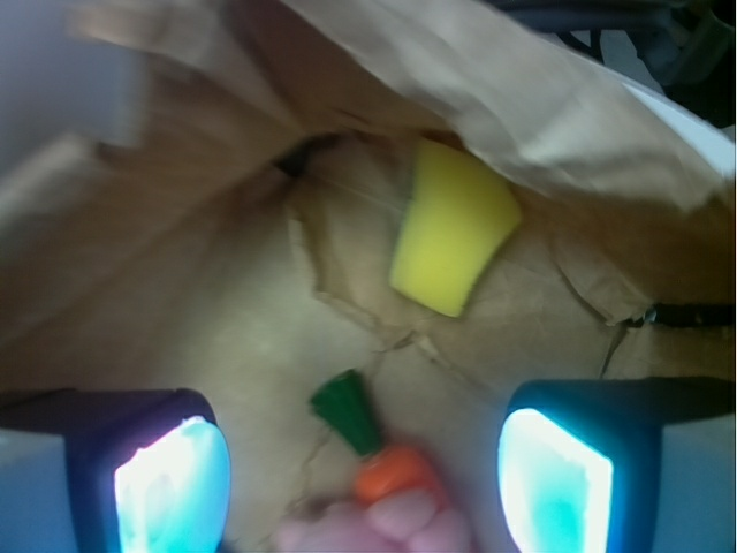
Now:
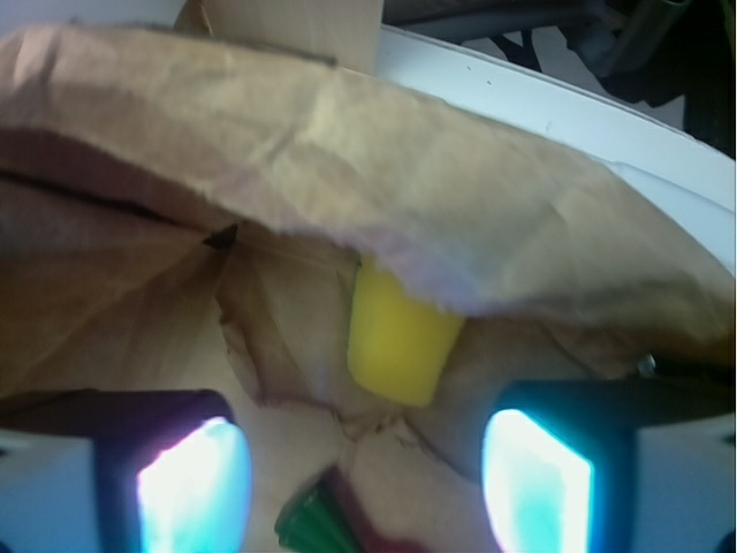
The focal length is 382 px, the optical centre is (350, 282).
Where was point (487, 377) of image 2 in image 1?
[506, 314]
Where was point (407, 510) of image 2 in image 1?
[420, 416]
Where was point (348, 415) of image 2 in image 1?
[381, 326]
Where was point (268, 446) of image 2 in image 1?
[310, 342]
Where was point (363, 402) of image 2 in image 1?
[395, 317]
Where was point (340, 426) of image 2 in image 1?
[372, 335]
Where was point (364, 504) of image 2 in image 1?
[384, 403]
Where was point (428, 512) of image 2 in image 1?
[438, 420]
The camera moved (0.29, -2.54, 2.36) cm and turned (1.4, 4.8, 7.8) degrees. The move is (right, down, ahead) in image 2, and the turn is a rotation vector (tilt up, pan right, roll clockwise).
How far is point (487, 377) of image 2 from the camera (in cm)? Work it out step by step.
In image 1: (506, 314)
Lens distortion: small
Without the rotation = (506, 314) rotated by (-1.4, -4.8, -7.8) degrees = (474, 304)
Disparity in y = 304 − 377 = -73 px
Pixels from centre = 304 − 282 = 22 px
Depth = (focal length × move down − pixels from centre × move ahead) ÷ disparity = (382 × (-2.54) − 22 × 2.36) ÷ (-73) = (-970.28 − 51.92) ÷ (-73) = -1022.2 ÷ (-73) = 14.0 cm
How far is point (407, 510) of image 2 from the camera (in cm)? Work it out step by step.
In image 1: (420, 416)
Lens distortion: too large to triangulate
Depth by eye ≈ 12.9 cm
